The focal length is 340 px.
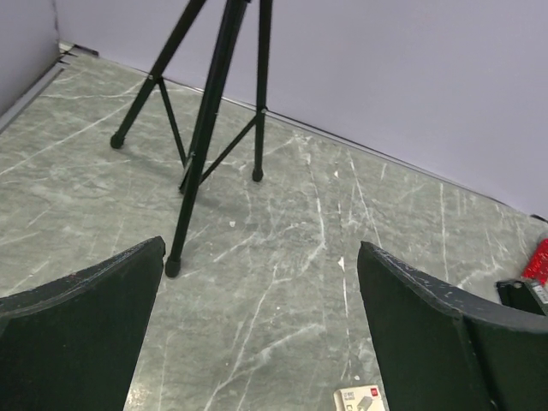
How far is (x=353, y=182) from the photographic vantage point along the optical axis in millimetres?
641

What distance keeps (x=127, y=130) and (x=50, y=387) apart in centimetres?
43.7

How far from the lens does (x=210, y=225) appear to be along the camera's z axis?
0.469 meters

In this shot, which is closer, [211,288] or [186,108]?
[211,288]

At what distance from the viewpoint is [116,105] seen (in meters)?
0.543

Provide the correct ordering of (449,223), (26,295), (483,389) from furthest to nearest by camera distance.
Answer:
(449,223) > (26,295) > (483,389)

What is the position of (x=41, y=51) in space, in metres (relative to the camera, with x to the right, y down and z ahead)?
(-0.388, -0.262, 0.556)

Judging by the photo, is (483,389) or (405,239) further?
(405,239)

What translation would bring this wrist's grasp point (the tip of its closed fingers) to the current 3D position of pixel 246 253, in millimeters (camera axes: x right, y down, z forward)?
(-31, 45, 314)

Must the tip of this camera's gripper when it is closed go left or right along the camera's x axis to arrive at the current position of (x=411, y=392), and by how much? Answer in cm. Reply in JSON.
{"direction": "right", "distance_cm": 4.4}

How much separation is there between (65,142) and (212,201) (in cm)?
22.1

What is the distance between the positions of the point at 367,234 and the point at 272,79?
347 millimetres

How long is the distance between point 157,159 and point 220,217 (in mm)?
133

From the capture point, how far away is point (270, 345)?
39.7cm

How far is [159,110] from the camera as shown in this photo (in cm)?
57.3

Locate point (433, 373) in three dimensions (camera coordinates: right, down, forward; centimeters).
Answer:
(3.8, 3.9, 7.8)

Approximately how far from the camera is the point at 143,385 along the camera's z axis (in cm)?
32.8

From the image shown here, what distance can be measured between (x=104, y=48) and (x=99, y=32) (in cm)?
2.6

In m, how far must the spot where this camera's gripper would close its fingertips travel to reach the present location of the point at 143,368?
0.268

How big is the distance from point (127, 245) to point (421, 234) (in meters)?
0.505

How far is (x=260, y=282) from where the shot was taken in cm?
44.4

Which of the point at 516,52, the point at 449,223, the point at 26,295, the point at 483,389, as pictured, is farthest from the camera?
the point at 449,223

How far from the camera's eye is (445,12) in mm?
538

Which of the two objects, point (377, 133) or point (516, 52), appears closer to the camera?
point (516, 52)

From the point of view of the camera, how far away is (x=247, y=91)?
0.668 m

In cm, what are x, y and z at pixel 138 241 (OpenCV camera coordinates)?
(-16.8, 4.2, 41.7)

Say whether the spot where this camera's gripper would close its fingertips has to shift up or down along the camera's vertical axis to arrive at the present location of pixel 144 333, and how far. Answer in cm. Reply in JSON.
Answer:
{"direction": "down", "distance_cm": 3.1}
